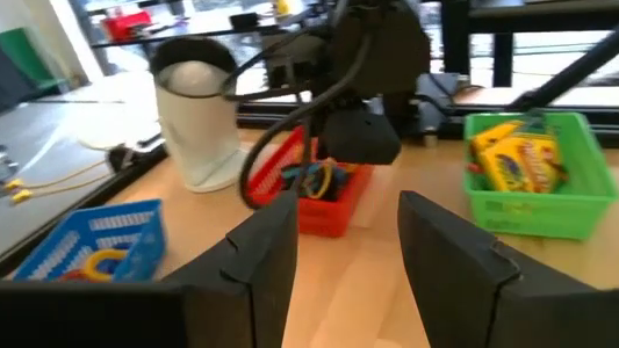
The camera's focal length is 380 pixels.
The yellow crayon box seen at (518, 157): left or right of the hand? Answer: Right
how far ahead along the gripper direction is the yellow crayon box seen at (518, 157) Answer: 24.1 cm
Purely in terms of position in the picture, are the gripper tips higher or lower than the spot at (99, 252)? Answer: Higher
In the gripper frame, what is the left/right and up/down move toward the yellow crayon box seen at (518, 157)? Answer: Right: 18.9 cm and down: 8.2 cm
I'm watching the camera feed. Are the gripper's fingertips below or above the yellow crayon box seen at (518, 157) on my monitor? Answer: Below
